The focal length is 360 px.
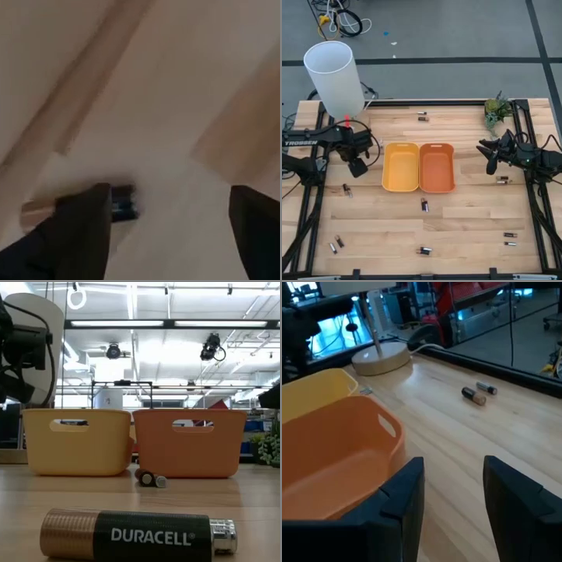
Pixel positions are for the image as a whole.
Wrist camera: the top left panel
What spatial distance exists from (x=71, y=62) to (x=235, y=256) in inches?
4.31

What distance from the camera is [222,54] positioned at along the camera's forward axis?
0.131 m

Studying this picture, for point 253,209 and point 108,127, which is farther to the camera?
point 108,127

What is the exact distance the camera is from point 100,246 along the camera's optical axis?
0.090 m

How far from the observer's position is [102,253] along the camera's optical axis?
0.092 meters

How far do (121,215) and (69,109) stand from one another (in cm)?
5.0

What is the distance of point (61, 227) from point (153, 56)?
3.15 inches

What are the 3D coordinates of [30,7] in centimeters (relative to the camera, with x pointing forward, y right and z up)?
(13.1, -4.1, 4.9)

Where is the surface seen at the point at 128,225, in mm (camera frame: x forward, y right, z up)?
(158, -5, -38)

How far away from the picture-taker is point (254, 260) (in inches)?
3.56

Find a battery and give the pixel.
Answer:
(116, 203)

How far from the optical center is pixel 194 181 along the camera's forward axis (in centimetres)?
14.8

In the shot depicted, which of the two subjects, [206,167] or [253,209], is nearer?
[253,209]

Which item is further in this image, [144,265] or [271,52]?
[144,265]

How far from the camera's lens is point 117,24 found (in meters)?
0.130

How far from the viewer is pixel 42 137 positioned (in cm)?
14.7

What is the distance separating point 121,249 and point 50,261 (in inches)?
4.17

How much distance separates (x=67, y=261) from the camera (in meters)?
0.064
